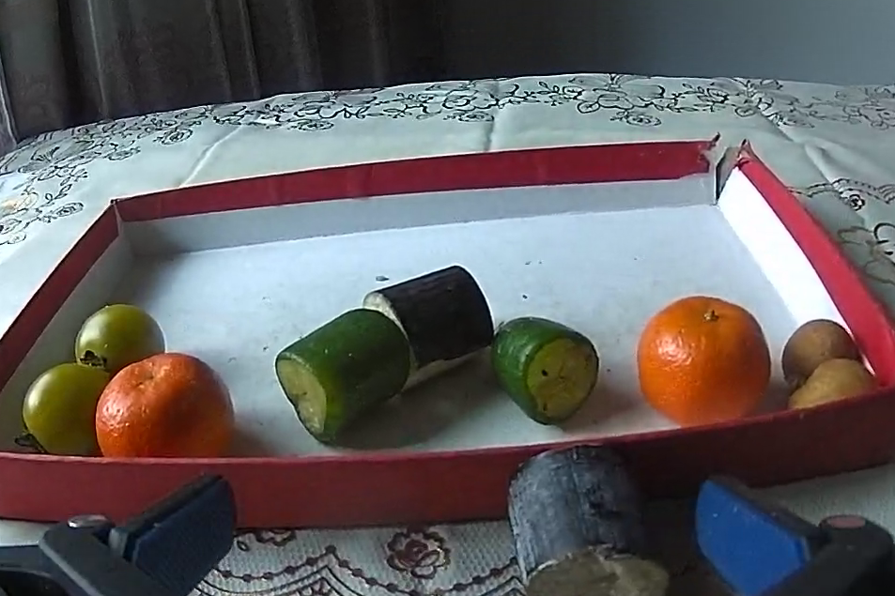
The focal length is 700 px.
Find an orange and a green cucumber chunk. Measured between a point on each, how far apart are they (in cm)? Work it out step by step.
Orange: pixel (703, 353), depth ≈ 19.6 cm
Green cucumber chunk: pixel (542, 361), depth ≈ 20.7 cm
Difference in the image plane ≈ 4.7 cm
Depth difference = 20.7 - 19.6 = 1.1 cm
Straight-line distance = √(difference in the image plane² + depth difference²) = √(4.7² + 1.1²) = 4.8 cm
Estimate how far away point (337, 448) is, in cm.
21.5
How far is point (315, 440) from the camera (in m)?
0.220
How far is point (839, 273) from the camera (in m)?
0.232
